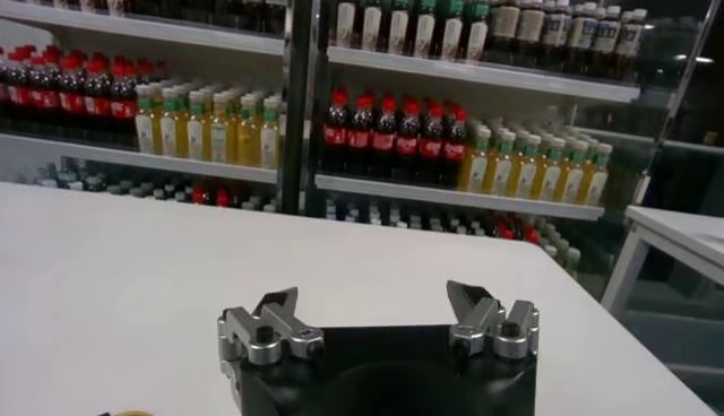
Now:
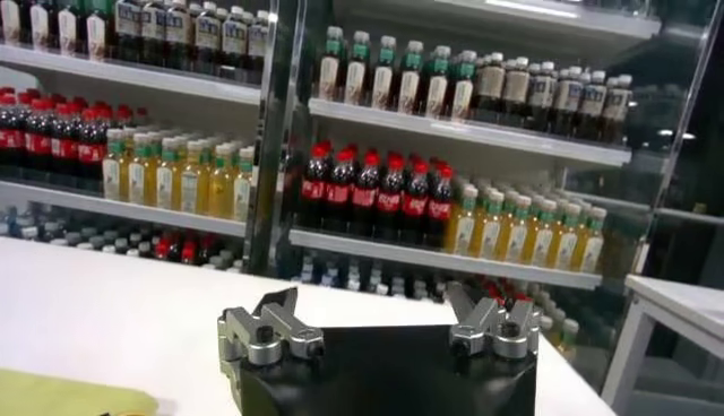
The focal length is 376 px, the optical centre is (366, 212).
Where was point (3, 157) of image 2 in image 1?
[43, 117]
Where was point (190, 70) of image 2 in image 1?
[208, 22]
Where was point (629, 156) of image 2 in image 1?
[638, 92]
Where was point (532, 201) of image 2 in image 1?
[542, 140]
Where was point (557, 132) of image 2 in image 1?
[569, 71]
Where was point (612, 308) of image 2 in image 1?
[612, 236]
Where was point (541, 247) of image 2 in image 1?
[549, 182]
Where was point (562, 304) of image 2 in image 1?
[567, 235]
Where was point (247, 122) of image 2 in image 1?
[268, 73]
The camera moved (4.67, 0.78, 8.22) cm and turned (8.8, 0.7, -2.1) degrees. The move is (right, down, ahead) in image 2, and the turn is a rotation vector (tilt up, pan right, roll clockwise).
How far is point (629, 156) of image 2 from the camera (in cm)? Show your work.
Same point in image 1: (638, 92)
Lens distortion: small
With the camera's turn undone = (638, 92) rotated by (-8.8, -0.7, 2.1) degrees = (625, 163)
Parallax in y = 163 - 156 = 7 px, too small to triangulate
Estimated depth ≈ 101.5 cm
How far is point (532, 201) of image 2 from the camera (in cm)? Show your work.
Same point in image 1: (542, 140)
Lens distortion: small
With the camera's turn undone = (542, 140) rotated by (-8.8, -0.7, 2.1) degrees = (535, 205)
Parallax in y = 205 - 201 = 4 px, too small to triangulate
Estimated depth ≈ 105.7 cm
